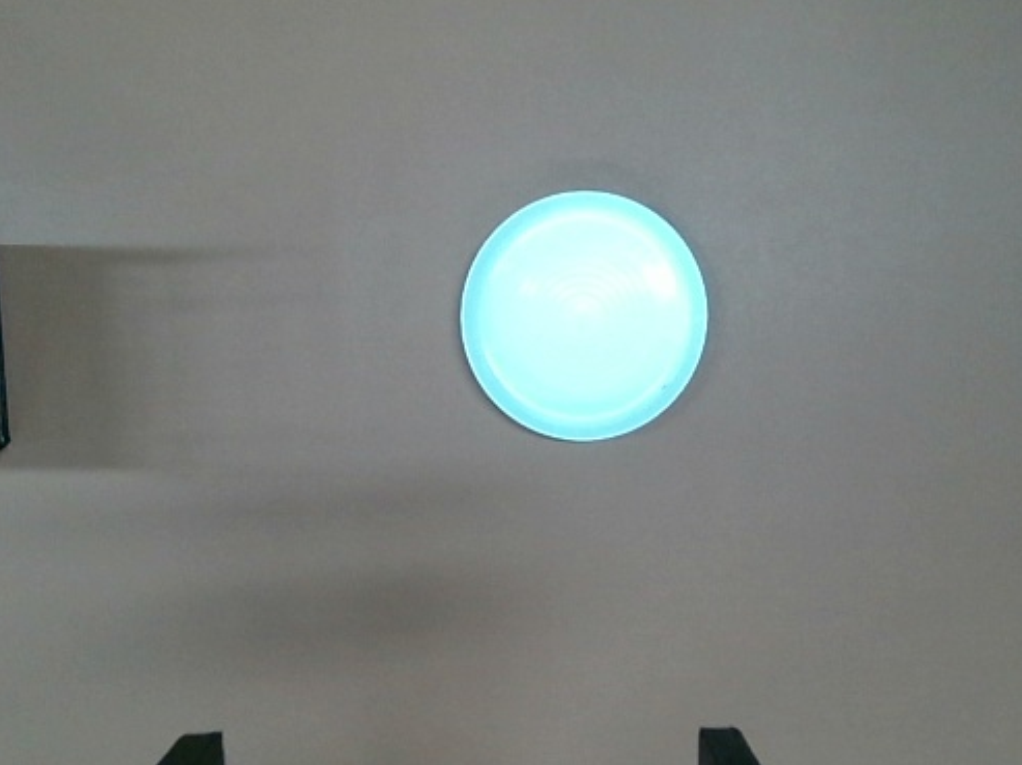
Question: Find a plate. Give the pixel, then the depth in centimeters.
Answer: (585, 316), 61.6 cm

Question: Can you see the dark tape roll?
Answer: no

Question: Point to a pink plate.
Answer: can't see any pink plate

